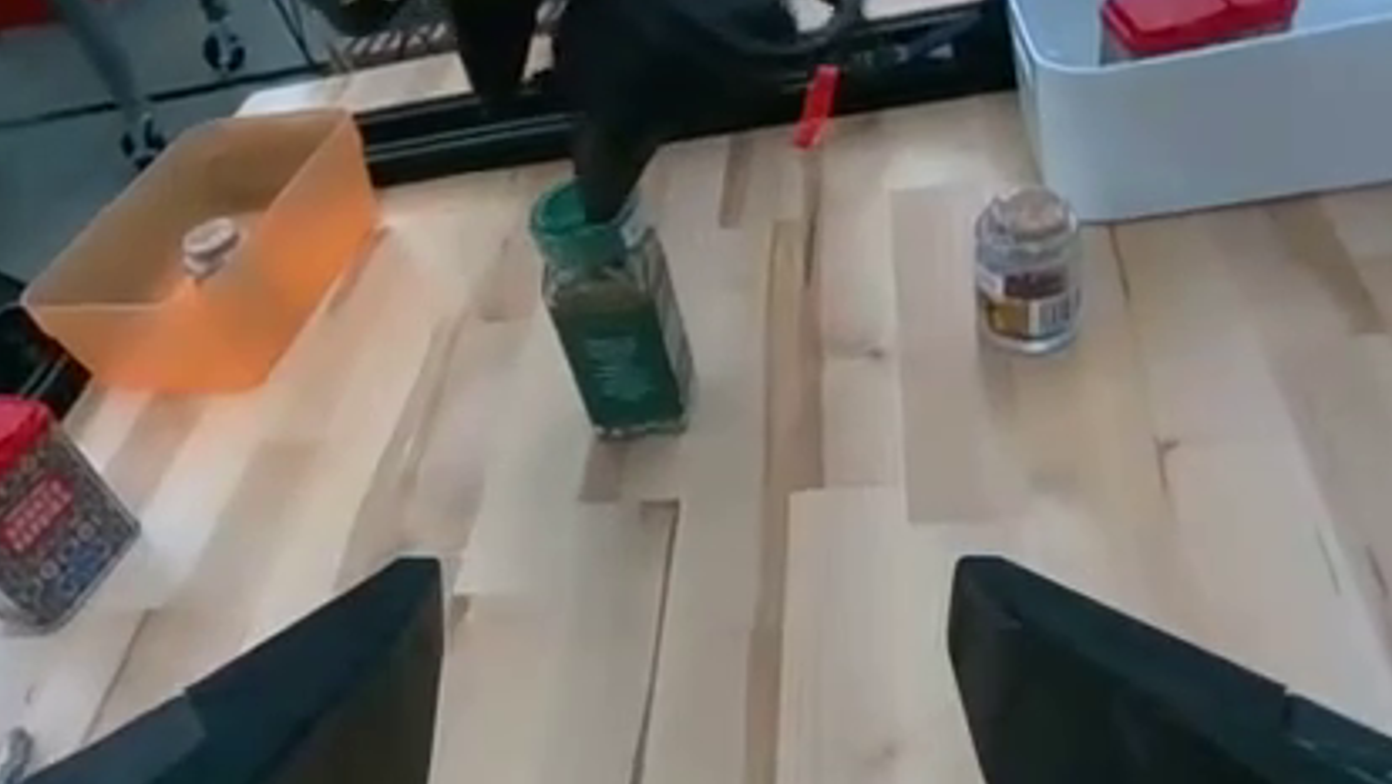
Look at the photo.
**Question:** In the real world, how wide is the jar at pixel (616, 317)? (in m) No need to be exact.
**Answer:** 0.05 meters.

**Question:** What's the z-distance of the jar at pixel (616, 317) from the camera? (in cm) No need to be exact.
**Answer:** 43 centimeters.

